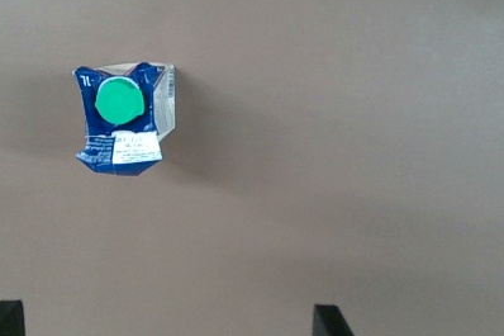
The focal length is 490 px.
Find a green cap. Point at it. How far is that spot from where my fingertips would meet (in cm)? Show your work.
Where the fingertips would meet: pixel (173, 316), depth ≈ 16.4 cm
Green cap: pixel (119, 98), depth ≈ 34.9 cm
Ahead = object depth − fingertip depth = 34.9 − 16.4 = 18.5 cm
Right of the fingertips ≈ -5.0 cm
Down from the fingertips ≈ -8.8 cm
Distance = √(ahead² + right² + down²) = √(18.5² + (-5.0)² + (-8.8)²) = 21.1 cm
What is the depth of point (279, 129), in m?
0.551
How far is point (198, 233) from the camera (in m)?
0.567
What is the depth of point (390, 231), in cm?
56.9
